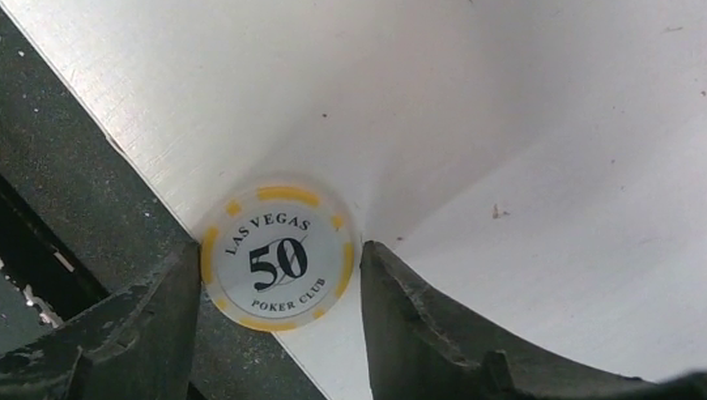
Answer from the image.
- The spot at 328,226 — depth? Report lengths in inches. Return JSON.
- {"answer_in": 5.8}
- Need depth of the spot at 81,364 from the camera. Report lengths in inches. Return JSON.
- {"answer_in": 2.7}
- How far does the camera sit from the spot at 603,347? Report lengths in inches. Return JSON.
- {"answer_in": 7.1}
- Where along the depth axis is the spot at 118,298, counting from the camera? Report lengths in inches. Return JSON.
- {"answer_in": 3.8}
